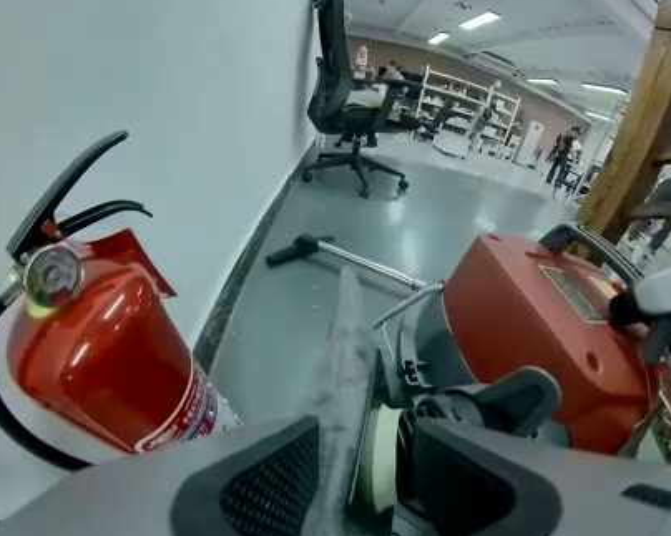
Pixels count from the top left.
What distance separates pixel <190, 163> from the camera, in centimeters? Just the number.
42.3
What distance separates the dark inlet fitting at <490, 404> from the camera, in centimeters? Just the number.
10.4
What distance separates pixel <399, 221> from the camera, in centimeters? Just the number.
123.7
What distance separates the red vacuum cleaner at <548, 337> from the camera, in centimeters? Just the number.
10.2
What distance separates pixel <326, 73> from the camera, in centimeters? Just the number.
118.9
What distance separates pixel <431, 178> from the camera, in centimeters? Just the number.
200.4
